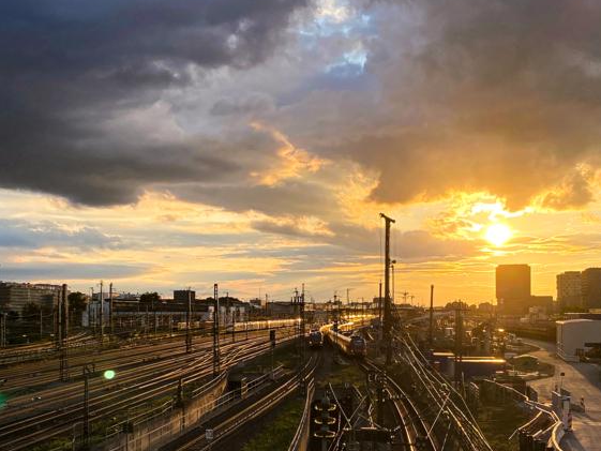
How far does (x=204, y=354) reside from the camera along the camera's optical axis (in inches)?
3029

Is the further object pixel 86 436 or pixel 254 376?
pixel 254 376

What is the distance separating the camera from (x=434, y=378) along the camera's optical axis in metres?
64.0

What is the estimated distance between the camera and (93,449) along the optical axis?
1203 inches

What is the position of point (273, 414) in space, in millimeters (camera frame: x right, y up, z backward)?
(-1900, -13438, -49331)

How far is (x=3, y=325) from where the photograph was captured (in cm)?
4762

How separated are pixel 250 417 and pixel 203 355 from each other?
96.9 feet

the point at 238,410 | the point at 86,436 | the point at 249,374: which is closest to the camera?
the point at 86,436

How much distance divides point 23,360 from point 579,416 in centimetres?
4387

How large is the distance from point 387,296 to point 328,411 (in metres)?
27.6

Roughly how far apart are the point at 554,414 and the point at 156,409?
79.2ft

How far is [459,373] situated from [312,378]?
14556 millimetres

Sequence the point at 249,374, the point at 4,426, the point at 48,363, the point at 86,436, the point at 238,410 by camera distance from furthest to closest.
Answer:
the point at 249,374
the point at 48,363
the point at 238,410
the point at 4,426
the point at 86,436

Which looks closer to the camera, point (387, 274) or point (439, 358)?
point (387, 274)

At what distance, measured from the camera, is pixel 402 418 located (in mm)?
46824

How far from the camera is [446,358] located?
74761 millimetres

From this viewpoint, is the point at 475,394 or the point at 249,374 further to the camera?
the point at 249,374

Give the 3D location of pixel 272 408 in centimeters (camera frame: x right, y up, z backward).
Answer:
(-206, -1359, -5139)

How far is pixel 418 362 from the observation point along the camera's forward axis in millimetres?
72509

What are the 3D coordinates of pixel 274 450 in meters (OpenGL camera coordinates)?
(-1.38, -12.11, -37.12)

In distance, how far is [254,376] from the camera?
236ft

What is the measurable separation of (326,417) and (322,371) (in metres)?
66.0

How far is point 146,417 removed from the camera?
43295 mm
